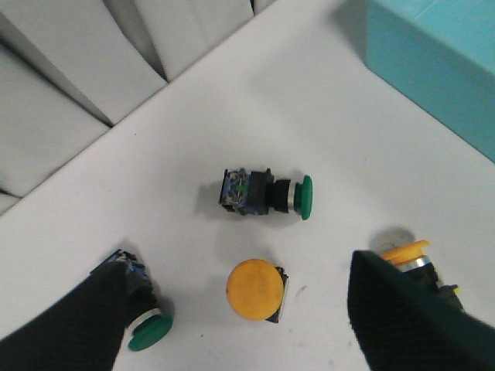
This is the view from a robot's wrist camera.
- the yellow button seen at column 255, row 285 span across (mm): 38
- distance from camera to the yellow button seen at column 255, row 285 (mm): 253
